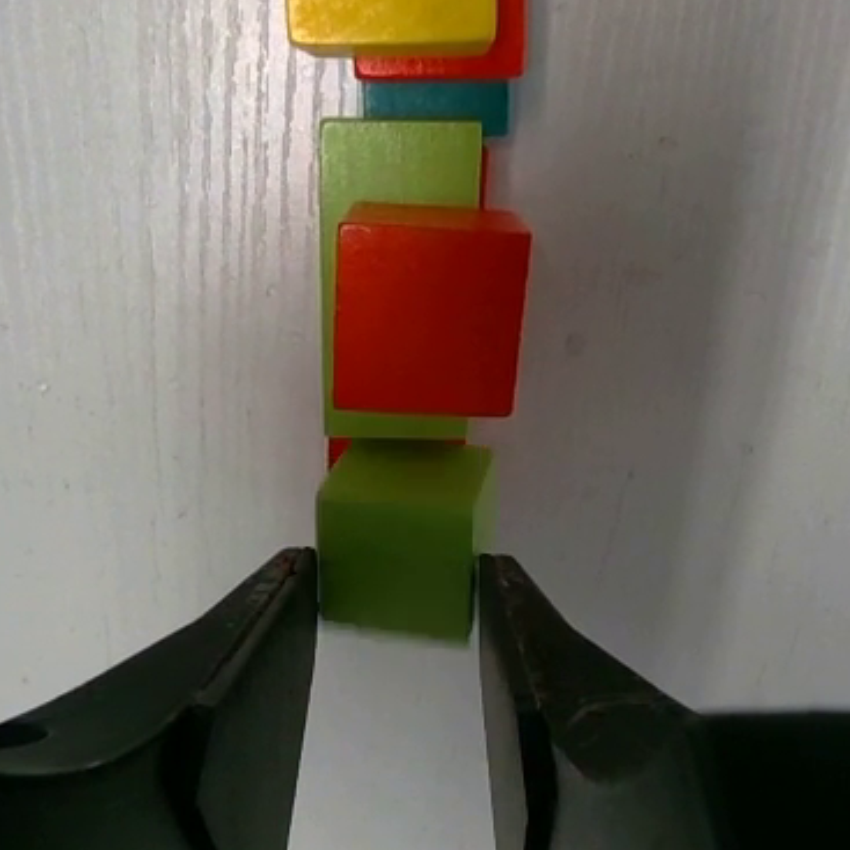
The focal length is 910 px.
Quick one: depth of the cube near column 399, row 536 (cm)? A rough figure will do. 14 cm
